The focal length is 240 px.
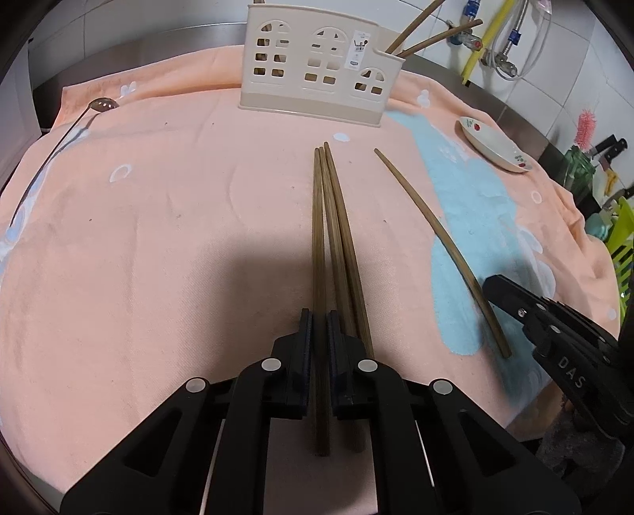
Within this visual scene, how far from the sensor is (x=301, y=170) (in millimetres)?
198

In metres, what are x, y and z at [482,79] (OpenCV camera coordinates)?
(0.398, -0.430, 0.376)

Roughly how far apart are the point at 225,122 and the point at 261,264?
0.191m

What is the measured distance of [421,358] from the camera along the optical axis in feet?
0.410

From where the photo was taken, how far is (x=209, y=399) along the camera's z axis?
0.202 ft

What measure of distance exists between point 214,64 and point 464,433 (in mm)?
446

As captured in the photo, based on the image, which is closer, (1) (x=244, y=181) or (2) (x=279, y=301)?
(2) (x=279, y=301)

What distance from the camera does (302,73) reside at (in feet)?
0.735

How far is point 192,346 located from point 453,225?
8.85 inches

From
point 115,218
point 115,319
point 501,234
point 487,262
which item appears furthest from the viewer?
point 501,234

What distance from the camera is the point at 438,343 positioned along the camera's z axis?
133 mm

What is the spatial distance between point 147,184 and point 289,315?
0.511 feet

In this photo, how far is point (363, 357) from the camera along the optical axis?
3.34 inches

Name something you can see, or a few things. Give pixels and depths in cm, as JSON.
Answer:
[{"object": "towel", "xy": [159, 238], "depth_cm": 13.3}]

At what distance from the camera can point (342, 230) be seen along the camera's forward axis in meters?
0.166

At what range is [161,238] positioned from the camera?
0.439 ft

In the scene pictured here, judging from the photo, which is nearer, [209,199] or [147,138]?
[209,199]

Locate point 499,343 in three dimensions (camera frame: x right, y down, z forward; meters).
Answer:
(0.136, 0.066, 0.138)
